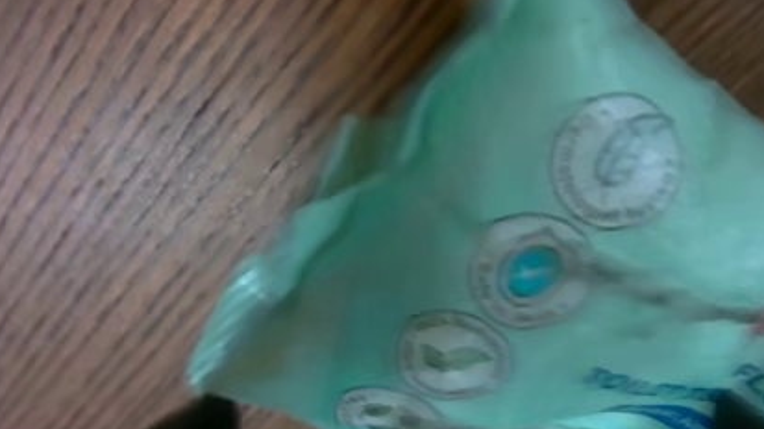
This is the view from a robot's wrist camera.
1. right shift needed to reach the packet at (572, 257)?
yes
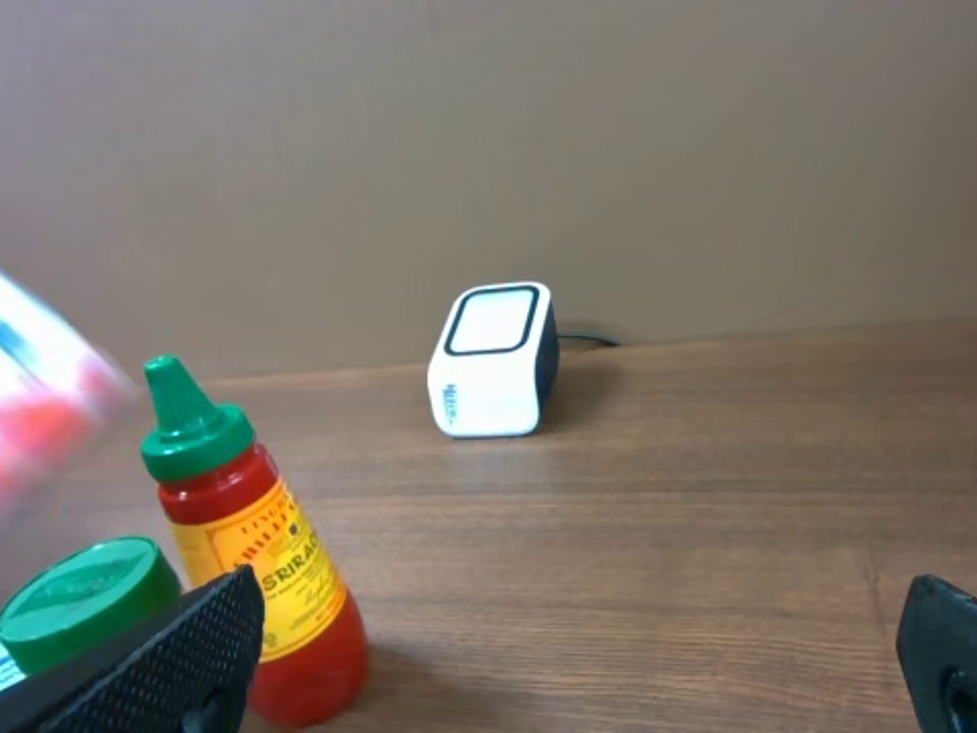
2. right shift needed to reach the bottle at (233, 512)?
no
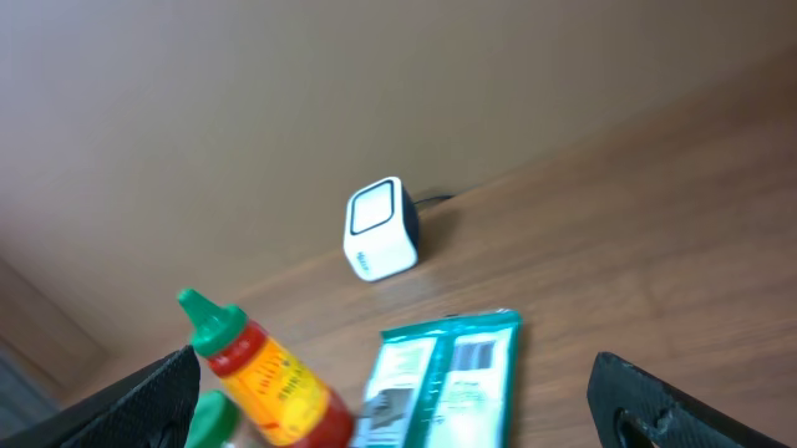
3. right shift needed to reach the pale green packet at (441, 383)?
yes
